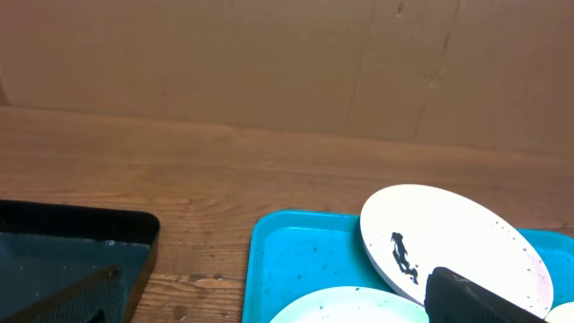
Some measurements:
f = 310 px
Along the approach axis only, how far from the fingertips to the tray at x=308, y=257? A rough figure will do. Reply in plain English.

Depth-wise, along the approach, the tray at x=308, y=257 lies in front of the fingers by 180 millimeters.

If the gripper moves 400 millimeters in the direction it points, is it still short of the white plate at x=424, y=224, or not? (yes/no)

No

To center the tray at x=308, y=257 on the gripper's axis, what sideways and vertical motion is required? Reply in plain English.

To line the gripper up with the tray at x=308, y=257 in its own frame, it should move 34 millimeters right and 151 millimeters down.

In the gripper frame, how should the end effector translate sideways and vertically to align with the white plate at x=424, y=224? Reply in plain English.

The sideways and vertical offset from the gripper's axis to the white plate at x=424, y=224 is 177 millimeters right and 146 millimeters down.

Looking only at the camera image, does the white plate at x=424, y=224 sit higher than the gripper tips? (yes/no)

Yes.

